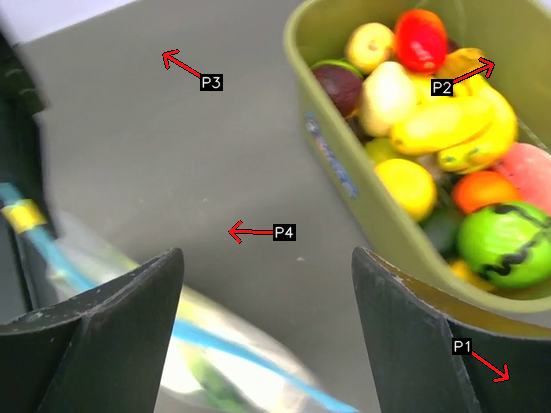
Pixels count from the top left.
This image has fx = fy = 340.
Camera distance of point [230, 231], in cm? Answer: Around 45.7 centimetres.
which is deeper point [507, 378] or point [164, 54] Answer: Point [164, 54] is further away.
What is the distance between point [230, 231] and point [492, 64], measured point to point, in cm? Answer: Approximately 41.0 centimetres.
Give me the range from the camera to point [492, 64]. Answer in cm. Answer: 43.6 centimetres.
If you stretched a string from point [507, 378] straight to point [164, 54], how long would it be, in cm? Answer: Straight line: 64.5 centimetres.
